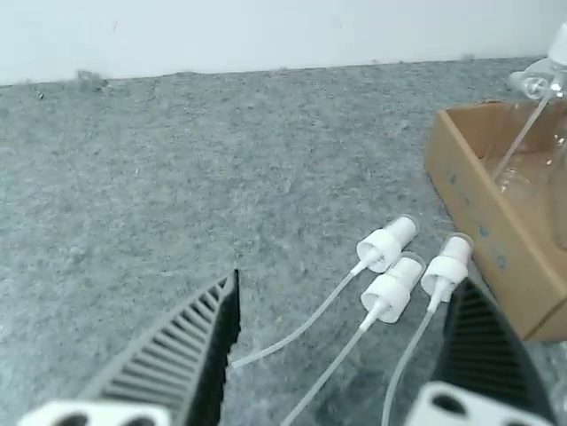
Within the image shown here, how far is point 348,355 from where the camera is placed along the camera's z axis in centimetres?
19.9

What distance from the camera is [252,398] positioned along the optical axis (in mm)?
189

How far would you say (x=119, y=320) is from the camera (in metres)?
0.216

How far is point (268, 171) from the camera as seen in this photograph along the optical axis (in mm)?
280

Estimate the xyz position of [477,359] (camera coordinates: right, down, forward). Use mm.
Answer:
(43, 31, 88)

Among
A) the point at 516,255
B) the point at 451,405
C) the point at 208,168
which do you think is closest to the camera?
the point at 451,405

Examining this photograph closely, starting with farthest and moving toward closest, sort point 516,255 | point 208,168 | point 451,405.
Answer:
point 208,168
point 516,255
point 451,405

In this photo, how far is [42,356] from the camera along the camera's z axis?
0.679 feet

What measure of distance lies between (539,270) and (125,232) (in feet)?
0.746

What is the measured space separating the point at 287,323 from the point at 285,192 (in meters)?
0.092

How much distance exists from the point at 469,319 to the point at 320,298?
0.392 ft

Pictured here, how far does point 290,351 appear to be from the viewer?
201mm

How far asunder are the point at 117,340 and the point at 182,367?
0.474 feet

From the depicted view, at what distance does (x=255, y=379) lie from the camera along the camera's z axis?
0.637 feet

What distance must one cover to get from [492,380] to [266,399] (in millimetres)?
129

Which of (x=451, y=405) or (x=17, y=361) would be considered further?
(x=17, y=361)

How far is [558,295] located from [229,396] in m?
0.153

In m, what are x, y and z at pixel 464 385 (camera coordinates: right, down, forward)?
(0.037, 0.034, 0.081)

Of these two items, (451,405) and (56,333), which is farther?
(56,333)

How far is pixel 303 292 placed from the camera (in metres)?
0.219

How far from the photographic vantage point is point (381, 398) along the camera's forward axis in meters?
0.187

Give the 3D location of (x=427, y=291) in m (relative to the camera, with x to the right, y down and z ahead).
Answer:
(0.077, 0.039, 0.213)
